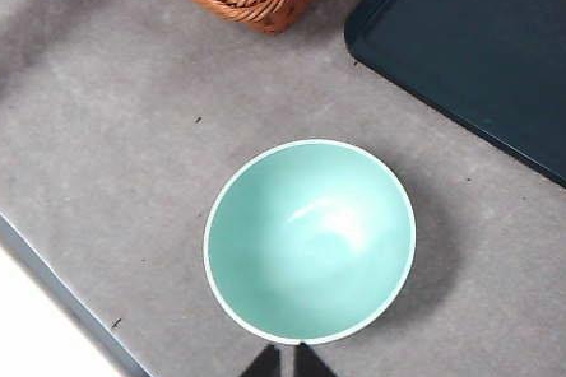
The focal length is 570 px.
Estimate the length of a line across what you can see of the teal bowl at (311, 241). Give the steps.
Physical size ≈ 12.2 cm
Edges: (204, 241), (414, 241)
Size in pixels = 414 − 204 = 210 px
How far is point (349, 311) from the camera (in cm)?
34.0
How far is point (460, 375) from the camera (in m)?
0.327
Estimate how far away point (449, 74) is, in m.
0.387
